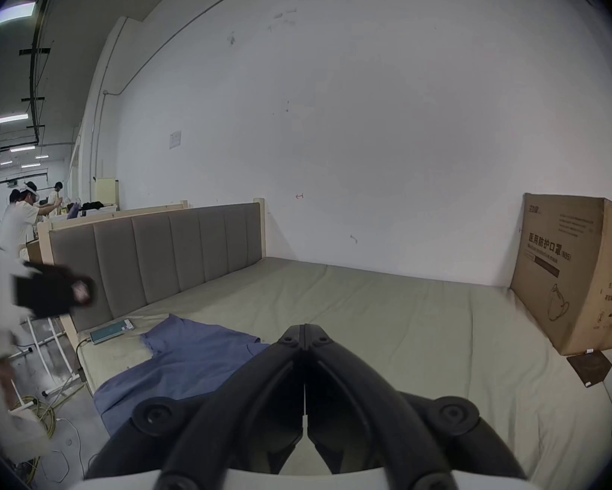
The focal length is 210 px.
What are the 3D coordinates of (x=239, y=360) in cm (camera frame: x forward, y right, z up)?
(46.8, -16.5, -28.9)

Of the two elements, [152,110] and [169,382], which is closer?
[169,382]

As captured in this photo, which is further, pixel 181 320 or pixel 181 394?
pixel 181 320

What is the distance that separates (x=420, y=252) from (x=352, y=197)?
0.461 meters

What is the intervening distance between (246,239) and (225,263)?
0.199 metres

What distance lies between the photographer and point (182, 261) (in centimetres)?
82.7

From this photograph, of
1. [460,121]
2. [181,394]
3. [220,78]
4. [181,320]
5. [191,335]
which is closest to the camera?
[181,394]

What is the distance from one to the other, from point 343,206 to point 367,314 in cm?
62.4

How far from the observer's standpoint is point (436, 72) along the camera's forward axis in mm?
724

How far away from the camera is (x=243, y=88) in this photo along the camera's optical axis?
48.66 inches

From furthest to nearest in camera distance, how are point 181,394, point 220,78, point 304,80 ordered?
1. point 220,78
2. point 304,80
3. point 181,394

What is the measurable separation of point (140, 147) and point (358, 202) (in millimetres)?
2890

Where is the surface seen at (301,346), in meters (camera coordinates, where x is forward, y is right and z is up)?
(0.088, -0.002, -0.045)

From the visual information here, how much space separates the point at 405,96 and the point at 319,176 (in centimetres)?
65.2

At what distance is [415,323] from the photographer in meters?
0.614

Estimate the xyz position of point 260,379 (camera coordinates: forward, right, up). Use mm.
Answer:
(64, -16, -47)

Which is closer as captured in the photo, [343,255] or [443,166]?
[443,166]

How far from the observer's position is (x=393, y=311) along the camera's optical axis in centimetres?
69.5

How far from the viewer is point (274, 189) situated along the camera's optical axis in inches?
50.89

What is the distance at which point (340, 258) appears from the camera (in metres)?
1.196

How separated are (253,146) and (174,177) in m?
1.059

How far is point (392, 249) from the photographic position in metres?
1.055

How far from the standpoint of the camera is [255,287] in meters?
0.911
